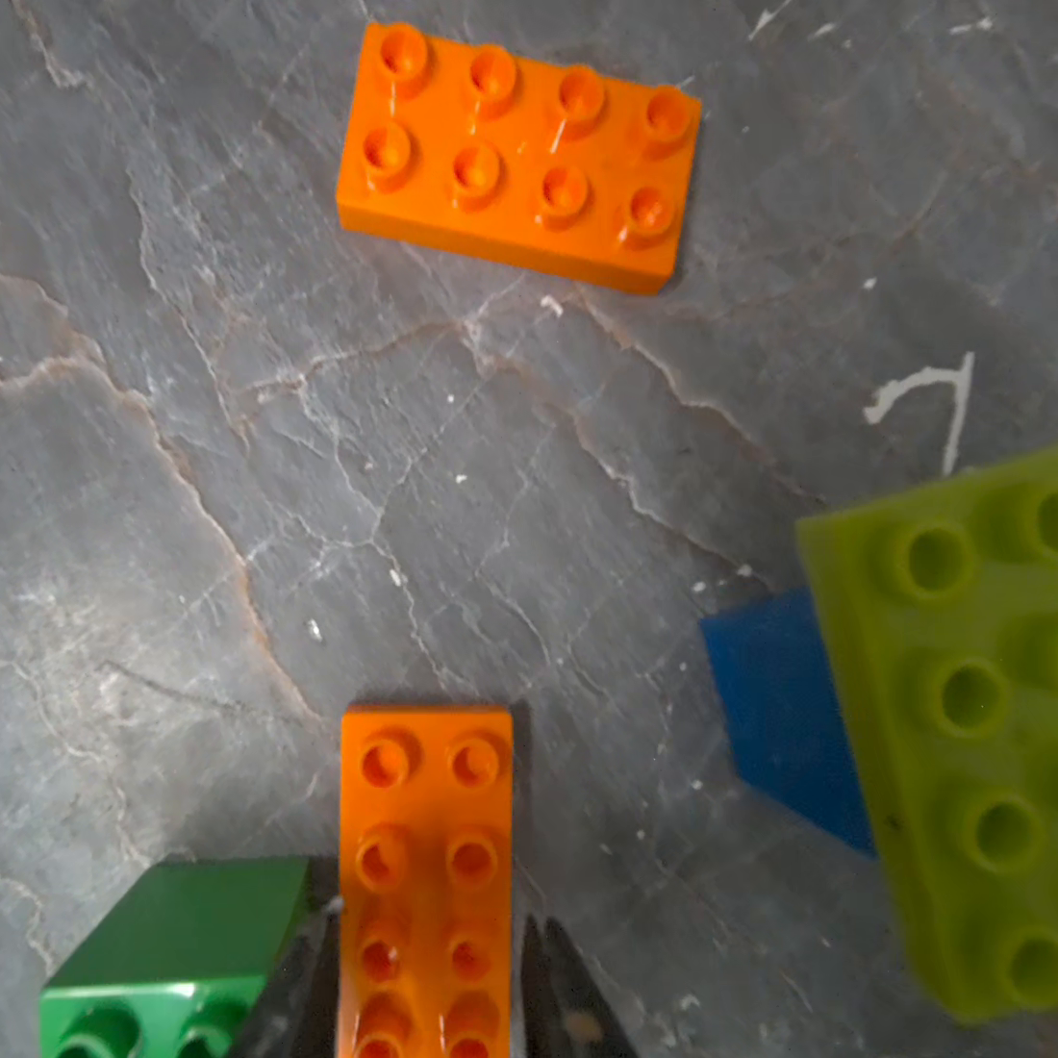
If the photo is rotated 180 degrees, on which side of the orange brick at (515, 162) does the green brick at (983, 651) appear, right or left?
left
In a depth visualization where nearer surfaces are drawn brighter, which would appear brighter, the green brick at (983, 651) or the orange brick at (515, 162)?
the green brick
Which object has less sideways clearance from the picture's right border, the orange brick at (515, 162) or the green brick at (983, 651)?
the green brick
